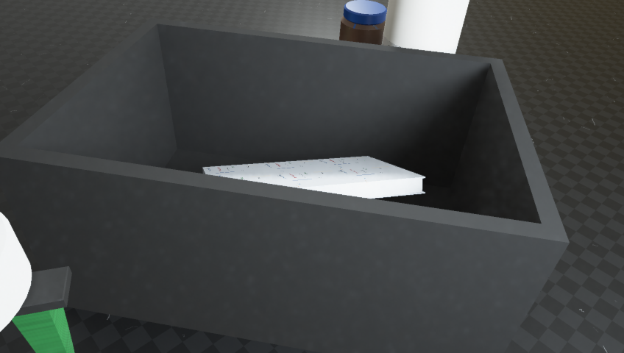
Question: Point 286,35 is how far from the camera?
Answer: Approx. 19.5 inches

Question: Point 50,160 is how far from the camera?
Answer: Approx. 12.2 inches

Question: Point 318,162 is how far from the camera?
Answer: Approx. 19.5 inches

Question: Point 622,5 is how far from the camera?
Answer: Approx. 46.7 inches

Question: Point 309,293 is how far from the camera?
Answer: Approx. 13.7 inches

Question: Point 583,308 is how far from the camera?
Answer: Approx. 17.6 inches

